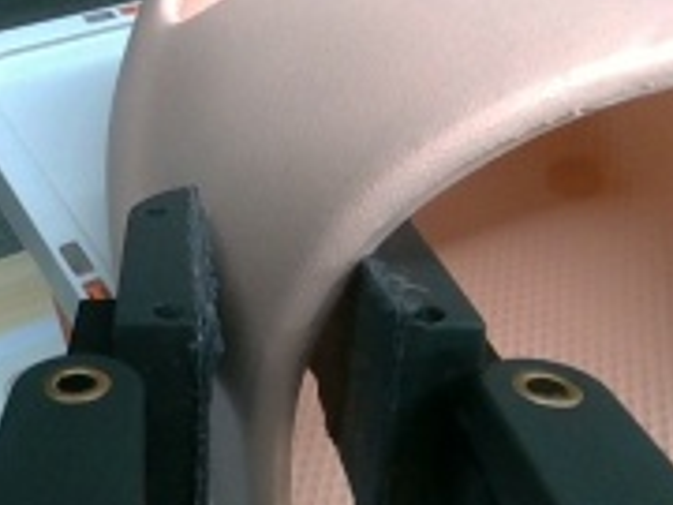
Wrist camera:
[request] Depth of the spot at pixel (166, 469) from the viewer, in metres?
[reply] ~0.079 metres
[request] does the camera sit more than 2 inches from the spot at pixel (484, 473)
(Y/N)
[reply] Y
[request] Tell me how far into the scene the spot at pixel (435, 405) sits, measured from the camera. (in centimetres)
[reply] ~7.8 centimetres
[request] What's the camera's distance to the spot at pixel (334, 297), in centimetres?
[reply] ~8.9 centimetres
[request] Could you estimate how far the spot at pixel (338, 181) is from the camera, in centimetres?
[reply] ~8.8 centimetres
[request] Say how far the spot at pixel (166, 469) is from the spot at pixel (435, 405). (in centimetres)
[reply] ~2.6 centimetres
